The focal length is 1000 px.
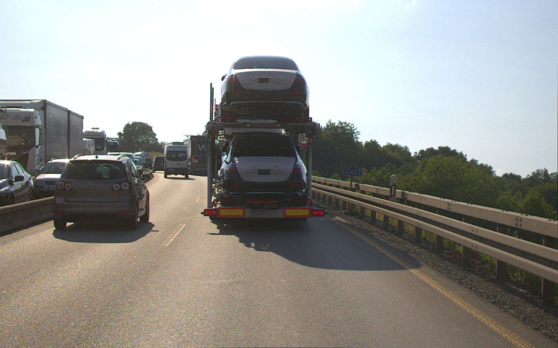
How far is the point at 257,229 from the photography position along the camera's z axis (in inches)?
843

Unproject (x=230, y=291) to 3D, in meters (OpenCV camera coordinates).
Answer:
(-0.53, 1.38, 11.42)

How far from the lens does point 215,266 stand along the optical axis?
46.3 ft

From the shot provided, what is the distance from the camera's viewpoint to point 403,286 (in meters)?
12.0

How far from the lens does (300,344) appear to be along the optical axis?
822 cm

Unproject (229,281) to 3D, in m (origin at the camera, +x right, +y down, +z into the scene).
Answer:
(-0.61, 1.41, 12.72)

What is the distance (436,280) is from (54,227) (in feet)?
36.0

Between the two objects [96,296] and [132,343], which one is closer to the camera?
[132,343]

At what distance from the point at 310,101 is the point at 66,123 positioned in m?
29.6

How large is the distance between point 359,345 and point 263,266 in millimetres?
6065

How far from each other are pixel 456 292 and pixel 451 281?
1010mm

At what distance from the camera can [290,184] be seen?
72.4 ft

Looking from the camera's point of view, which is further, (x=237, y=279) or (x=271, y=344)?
(x=237, y=279)

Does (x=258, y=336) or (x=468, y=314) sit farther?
(x=468, y=314)

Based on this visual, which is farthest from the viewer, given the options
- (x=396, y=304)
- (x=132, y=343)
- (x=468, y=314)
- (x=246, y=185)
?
(x=246, y=185)

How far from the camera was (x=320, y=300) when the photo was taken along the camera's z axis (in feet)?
35.9

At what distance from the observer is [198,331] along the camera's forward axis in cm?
890

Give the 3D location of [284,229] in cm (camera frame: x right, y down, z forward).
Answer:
(15, 125, 2130)

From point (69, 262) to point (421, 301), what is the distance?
5.88m

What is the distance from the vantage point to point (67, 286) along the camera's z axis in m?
11.7

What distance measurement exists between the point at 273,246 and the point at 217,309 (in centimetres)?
734

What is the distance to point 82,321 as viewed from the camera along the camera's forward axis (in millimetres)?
9237

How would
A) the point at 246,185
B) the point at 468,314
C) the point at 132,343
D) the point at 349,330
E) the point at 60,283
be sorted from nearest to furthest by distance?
1. the point at 132,343
2. the point at 349,330
3. the point at 468,314
4. the point at 60,283
5. the point at 246,185
